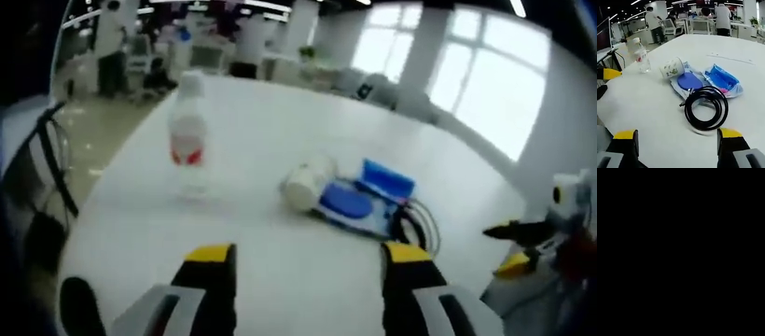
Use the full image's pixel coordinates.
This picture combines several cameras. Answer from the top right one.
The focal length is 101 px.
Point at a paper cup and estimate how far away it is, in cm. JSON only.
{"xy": [671, 68], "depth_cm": 35.5}
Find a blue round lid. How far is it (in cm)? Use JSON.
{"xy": [690, 80], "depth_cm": 35.7}
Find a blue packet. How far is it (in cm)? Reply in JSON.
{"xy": [723, 79], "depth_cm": 31.2}
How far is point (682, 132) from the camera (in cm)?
22.5
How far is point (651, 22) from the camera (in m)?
2.927
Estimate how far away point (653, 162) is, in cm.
17.3
